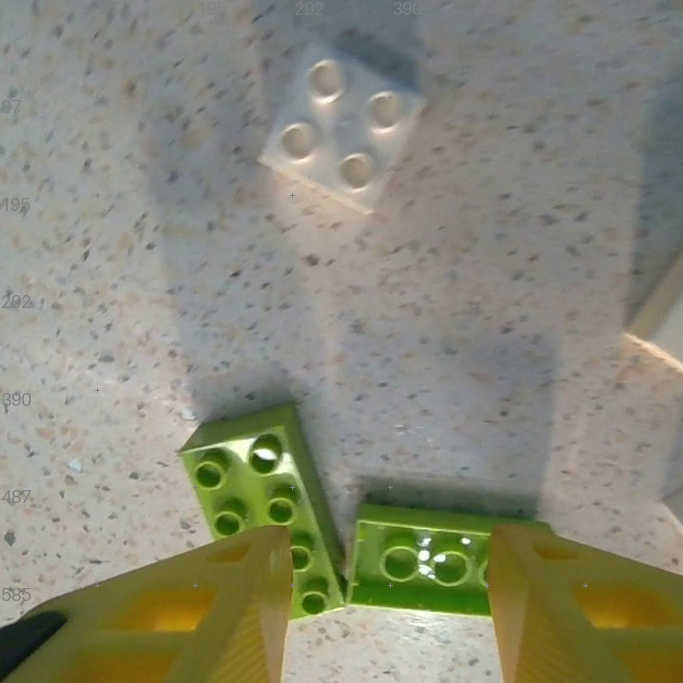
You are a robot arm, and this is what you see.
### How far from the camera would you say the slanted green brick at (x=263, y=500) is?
161 mm.

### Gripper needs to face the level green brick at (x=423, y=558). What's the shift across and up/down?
11 mm right, then 66 mm down.

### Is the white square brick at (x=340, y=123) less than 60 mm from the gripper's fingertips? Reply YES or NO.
NO.

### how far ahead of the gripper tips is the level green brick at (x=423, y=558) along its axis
60 mm.

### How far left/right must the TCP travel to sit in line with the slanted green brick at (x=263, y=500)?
36 mm left.

